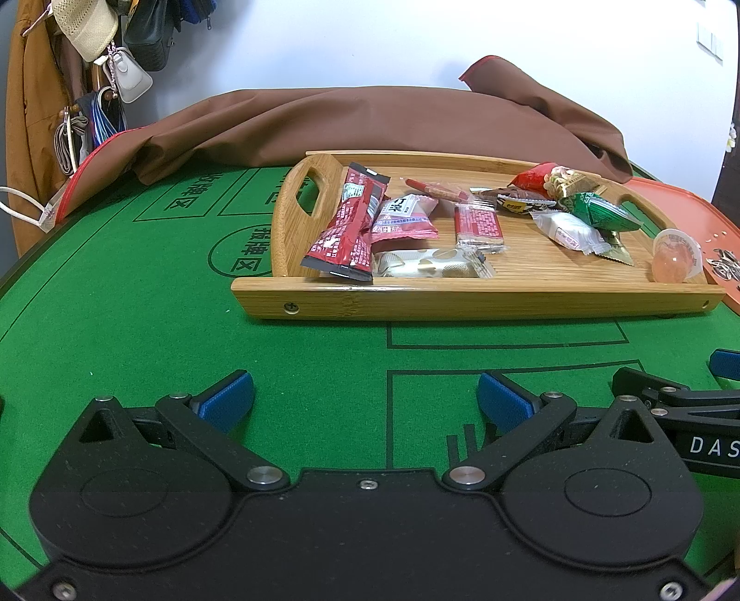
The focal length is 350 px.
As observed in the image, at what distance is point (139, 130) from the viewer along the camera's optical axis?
345 mm

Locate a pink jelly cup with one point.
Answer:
(677, 257)

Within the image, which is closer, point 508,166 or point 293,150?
point 508,166

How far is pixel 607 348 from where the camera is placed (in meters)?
0.172

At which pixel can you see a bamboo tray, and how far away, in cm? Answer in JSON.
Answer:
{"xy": [462, 303], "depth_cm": 17.8}

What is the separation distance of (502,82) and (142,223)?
64.8 centimetres

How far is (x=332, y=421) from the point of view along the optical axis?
0.471 feet

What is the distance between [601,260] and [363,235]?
0.190 m

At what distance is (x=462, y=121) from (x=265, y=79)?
0.664 m

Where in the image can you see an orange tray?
(684, 203)

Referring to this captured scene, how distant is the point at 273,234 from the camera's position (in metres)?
0.201

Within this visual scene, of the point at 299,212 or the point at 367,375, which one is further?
the point at 299,212

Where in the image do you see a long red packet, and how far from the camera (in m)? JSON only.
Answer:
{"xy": [351, 227], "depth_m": 0.195}

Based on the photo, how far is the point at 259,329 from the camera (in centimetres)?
18.8

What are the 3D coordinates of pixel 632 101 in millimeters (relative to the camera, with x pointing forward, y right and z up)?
(714, 823, 592)

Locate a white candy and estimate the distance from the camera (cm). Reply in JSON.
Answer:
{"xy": [569, 230], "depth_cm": 23.0}

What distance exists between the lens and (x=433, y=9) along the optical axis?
0.654 m

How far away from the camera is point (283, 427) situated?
14.0 centimetres

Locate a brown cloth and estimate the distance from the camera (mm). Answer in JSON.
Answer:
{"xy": [370, 124], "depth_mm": 385}

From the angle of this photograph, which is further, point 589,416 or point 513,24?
point 513,24

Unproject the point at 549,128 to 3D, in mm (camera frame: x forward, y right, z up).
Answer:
(445, 284, 256)

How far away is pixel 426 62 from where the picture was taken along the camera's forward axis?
75.3 centimetres

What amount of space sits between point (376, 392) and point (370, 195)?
145 mm
